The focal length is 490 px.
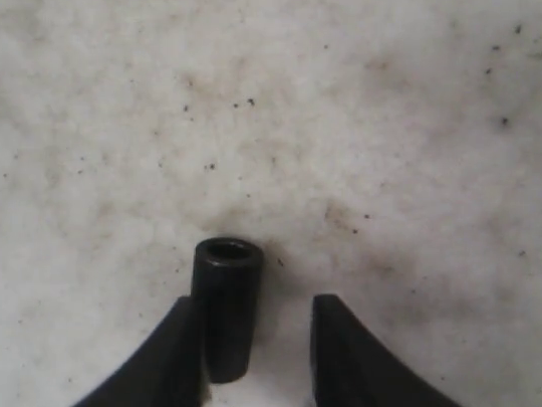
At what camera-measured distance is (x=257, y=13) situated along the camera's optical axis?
0.380 ft

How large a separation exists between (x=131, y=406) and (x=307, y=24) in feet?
0.29

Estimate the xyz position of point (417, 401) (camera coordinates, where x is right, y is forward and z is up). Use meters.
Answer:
(0.022, 0.075, -0.029)

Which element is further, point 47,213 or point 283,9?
point 47,213

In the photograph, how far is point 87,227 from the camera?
141mm

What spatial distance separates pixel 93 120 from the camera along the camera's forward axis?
0.430 ft

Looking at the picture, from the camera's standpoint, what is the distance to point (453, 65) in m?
0.11

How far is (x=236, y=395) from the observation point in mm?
148

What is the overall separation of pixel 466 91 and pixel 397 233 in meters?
0.04

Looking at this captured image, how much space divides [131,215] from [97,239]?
0.01 m

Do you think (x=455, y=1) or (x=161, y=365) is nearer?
(x=161, y=365)

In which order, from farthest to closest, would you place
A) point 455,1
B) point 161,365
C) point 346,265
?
point 346,265, point 455,1, point 161,365

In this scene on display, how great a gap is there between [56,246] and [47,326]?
0.03 meters

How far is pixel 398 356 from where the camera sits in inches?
5.31

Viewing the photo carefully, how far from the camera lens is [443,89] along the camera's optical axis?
0.11m

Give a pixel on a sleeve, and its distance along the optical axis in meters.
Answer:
[227,308], 0.118 meters

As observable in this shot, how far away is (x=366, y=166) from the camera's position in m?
0.12

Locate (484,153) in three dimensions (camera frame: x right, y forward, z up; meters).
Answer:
(0.050, 0.116, 0.012)
